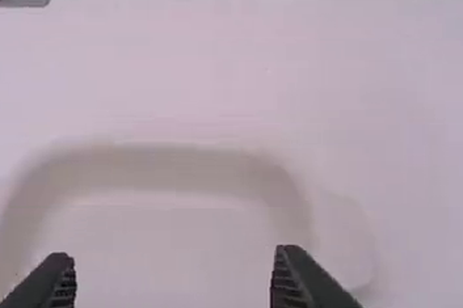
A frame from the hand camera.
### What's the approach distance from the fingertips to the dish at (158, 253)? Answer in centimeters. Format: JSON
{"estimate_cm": 17}

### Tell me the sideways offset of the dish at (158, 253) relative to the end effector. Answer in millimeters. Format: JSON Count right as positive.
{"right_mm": -10}

